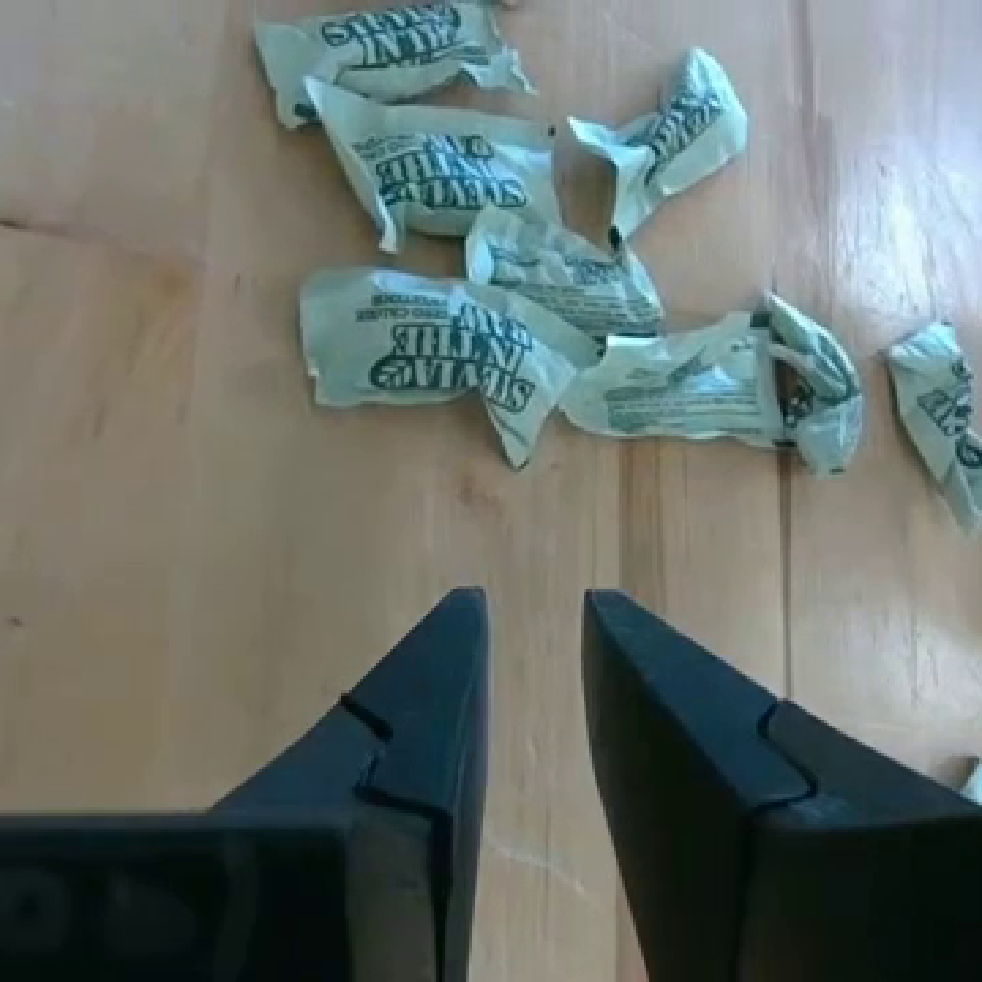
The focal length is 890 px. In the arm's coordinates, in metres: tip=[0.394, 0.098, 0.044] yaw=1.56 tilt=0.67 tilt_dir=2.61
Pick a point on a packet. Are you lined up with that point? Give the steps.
Packet: at (440, 162)
Spot straight below the gripper: (413, 655)
Offset right in the picture ≈ 0.000 m
Offset up in the picture ≈ 0.092 m
Picture right, in the arm's axes = (cos(yaw), sin(yaw)) = (cos(1.56), sin(1.56)) = (0.011, 1.000)
Picture up, in the arm's axes = (-sin(yaw), cos(yaw)) = (-1.000, 0.011)
Move = offset right × picture right + offset up × picture up = 0.000 × (0.011, 1.000) + 0.092 × (-1.000, 0.011) = (-0.092, 0.001) m
Goal = tip + move = (0.394, 0.098) + (-0.092, 0.001) = (0.302, 0.099) m
Length of the move = √((-0.092)² + 0.001²) = 0.092 m
Lined up (within 0.02 m)? 0.092 ≥ 0.02, so no
